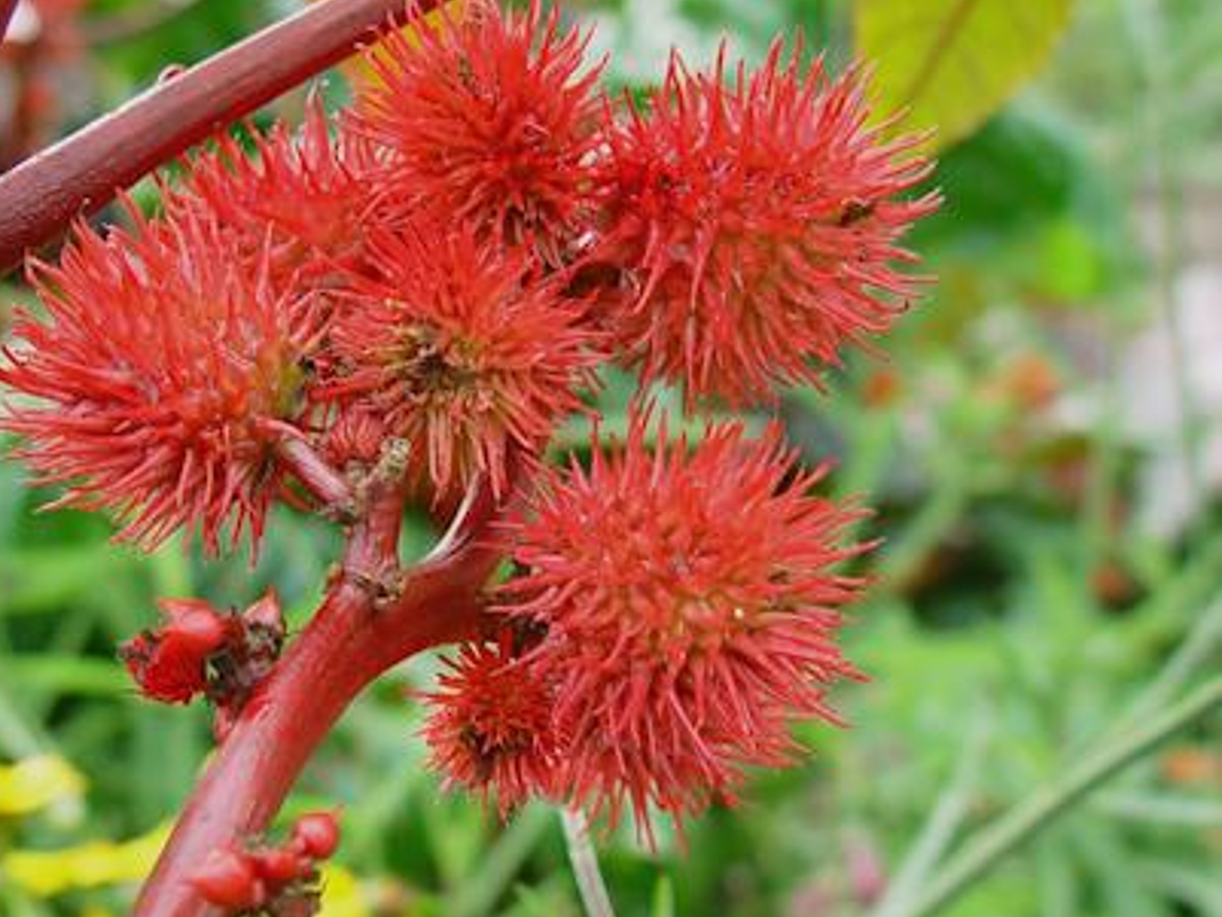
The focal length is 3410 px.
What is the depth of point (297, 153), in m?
0.283
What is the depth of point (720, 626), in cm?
27.5
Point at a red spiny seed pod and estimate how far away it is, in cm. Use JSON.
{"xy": [681, 613], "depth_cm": 27.3}
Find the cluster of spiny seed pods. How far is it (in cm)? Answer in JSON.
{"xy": [504, 370], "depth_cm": 27.0}
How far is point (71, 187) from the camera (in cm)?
27.7
